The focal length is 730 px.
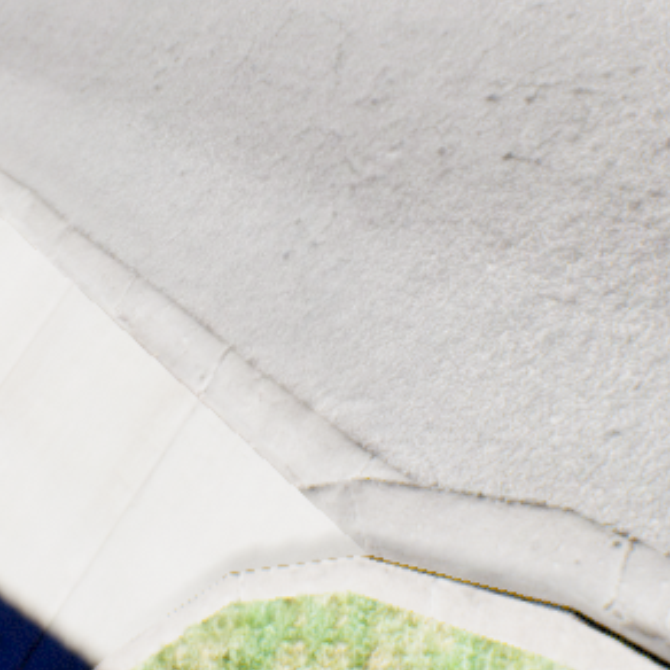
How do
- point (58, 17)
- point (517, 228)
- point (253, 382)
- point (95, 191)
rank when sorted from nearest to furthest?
1. point (517, 228)
2. point (253, 382)
3. point (95, 191)
4. point (58, 17)

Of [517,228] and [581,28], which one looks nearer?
[517,228]

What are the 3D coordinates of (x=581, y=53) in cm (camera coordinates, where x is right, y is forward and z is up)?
(129, 395, 151)

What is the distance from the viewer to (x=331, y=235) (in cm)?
447

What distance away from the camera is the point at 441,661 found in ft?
10.1

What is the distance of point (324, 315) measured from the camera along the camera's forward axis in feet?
13.9

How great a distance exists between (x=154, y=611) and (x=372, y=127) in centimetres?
314

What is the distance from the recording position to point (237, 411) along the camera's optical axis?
14.2 feet

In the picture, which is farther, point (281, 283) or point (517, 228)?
point (281, 283)

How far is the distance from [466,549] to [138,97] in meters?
5.22

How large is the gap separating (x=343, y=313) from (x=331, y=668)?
1.79 meters

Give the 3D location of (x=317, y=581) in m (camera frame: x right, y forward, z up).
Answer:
(-0.10, 3.51, -1.13)

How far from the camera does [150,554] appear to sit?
13.9 feet

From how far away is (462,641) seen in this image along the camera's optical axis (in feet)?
10.0

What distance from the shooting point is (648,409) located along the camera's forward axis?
3.10 meters

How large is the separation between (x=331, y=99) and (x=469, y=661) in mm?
3540

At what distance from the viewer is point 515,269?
3670mm

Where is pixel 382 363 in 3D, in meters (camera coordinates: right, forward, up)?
(0.23, 3.89, -0.13)

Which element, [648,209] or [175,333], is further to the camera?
[175,333]

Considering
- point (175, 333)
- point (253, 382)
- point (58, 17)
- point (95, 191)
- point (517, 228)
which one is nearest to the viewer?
point (517, 228)

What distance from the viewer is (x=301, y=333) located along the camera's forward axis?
14.1 feet

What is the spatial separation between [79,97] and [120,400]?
4.09 m

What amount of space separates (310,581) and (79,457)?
2196 millimetres
